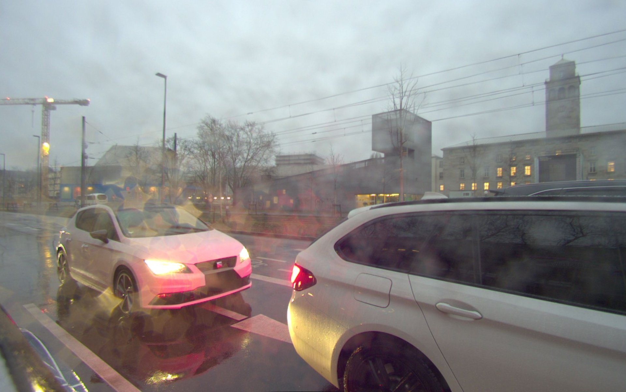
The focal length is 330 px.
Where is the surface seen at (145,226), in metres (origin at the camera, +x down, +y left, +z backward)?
(0.63, 3.37, -6.74)

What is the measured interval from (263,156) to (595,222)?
79.8 m

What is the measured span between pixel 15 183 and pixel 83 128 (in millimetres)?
26733

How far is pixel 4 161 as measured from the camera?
51.4 meters

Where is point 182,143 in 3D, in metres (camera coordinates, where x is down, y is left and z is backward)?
(-11.58, 29.16, -75.60)

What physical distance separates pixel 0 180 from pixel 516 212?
7342 centimetres

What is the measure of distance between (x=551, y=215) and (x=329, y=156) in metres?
24.4

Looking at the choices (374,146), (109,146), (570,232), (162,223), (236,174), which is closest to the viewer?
(570,232)

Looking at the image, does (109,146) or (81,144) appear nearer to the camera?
(81,144)

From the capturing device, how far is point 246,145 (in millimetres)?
77017

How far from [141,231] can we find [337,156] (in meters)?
20.6

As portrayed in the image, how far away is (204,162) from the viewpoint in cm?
6615

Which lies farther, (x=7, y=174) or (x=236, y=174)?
(x=236, y=174)

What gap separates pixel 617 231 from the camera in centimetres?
151

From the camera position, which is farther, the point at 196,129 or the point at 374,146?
the point at 196,129

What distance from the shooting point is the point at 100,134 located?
35106 millimetres

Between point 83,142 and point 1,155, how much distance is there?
1193 inches

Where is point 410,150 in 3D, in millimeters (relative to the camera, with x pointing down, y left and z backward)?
(-5911, -14034, -44602)

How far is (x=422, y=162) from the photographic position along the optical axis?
46481mm

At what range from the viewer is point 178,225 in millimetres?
6350

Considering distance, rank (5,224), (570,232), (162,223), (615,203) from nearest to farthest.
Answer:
(615,203)
(570,232)
(162,223)
(5,224)

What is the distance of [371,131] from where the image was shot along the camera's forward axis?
4536cm

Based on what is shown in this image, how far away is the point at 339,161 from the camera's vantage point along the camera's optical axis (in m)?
25.8
